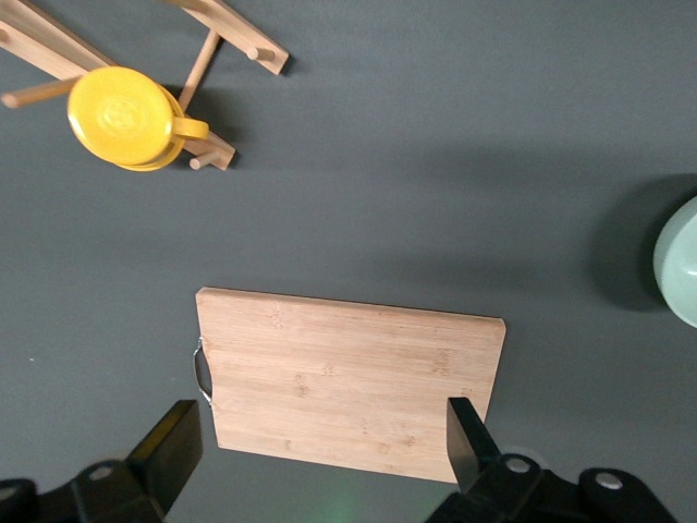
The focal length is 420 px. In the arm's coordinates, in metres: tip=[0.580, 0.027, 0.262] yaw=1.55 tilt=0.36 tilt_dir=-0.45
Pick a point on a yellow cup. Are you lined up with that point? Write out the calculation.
Yellow cup: pixel (125, 114)
Spot straight below the gripper: (383, 219)
Offset right in the picture ≈ -0.174 m
Offset up in the picture ≈ 0.105 m
Picture right, in the arm's axes = (cos(yaw), sin(yaw)) = (cos(1.55), sin(1.55)) = (0.021, 1.000)
Picture up, in the arm's axes = (-sin(yaw), cos(yaw)) = (-1.000, 0.021)
Move = offset right · picture right + offset up · picture up = -0.174 · (0.021, 1.000) + 0.105 · (-1.000, 0.021) = (-0.109, -0.172) m
Target = tip + move = (0.580, 0.027) + (-0.109, -0.172) = (0.471, -0.145) m
Distance to move = √((-0.109)² + (-0.172)²) = 0.204 m
Lined up (within 0.02 m)? 0.204 ≥ 0.02, so no
